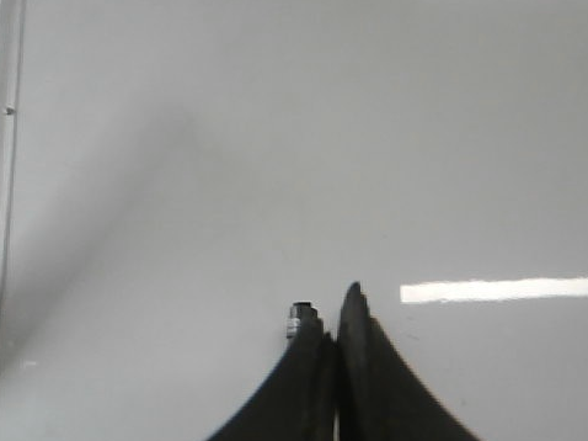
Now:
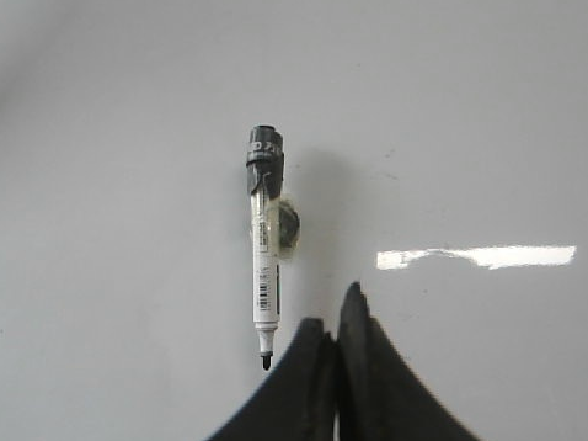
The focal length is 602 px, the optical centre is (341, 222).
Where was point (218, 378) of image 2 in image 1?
out of view
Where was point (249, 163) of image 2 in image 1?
[292, 340]
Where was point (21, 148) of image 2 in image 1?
[94, 317]
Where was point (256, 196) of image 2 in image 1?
hidden
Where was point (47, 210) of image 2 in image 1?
[117, 373]
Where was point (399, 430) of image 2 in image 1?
on the gripper
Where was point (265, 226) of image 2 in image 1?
hidden
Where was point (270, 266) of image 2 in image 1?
hidden
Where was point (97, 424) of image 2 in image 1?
out of view
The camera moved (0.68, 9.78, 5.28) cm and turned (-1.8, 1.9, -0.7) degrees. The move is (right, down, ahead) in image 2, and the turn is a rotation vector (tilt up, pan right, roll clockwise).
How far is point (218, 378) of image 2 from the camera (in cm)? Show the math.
In image 1: out of view, so can't triangulate
Depth ≈ 35.8 cm
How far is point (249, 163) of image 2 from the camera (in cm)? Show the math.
In image 1: (292, 340)
Lens distortion: small
With the camera's turn undone = (292, 340) rotated by (1.8, -1.9, 0.7) degrees = (271, 320)
Shift in y = 320 - 163 = 157 px
Pixels from centre = 320 - 222 = 98 px
Depth = (focal length × move down - pixels from centre × move ahead) / shift = (602 × 9.78 - 98 × 5.28) / 157 = (5887.56 - 517.44) / 157 = 5370.12 / 157 = 34.2 cm
